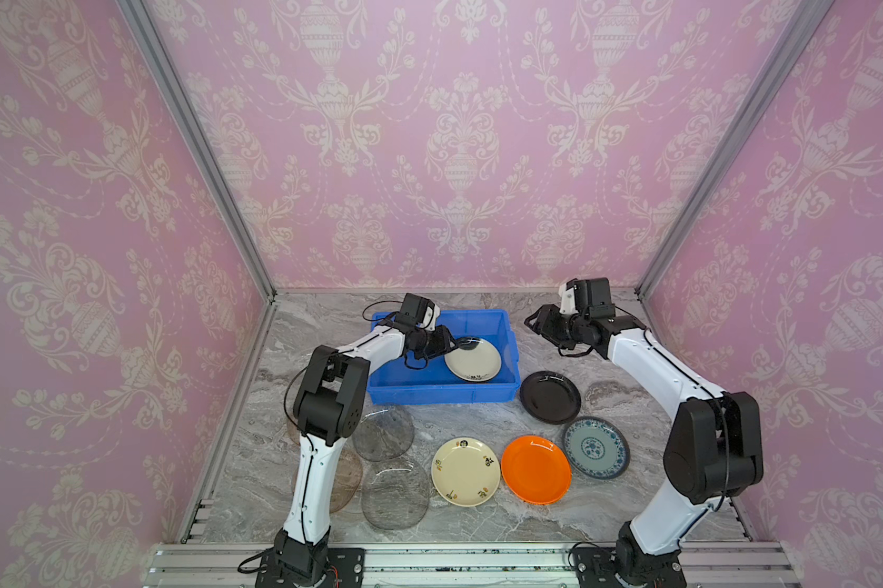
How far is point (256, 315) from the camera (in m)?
1.225
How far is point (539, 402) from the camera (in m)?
0.972
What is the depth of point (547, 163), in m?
0.948
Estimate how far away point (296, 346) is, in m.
1.106
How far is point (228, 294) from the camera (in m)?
1.060
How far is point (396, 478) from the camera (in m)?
0.869
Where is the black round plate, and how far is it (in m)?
(551, 397), 0.964 m
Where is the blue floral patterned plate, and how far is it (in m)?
(595, 447), 0.910 m
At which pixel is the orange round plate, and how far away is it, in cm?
(536, 470), 86.5 cm
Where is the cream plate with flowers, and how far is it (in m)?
(465, 472), 0.873 m
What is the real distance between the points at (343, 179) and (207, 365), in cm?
56.7
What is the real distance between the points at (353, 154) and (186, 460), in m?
0.800
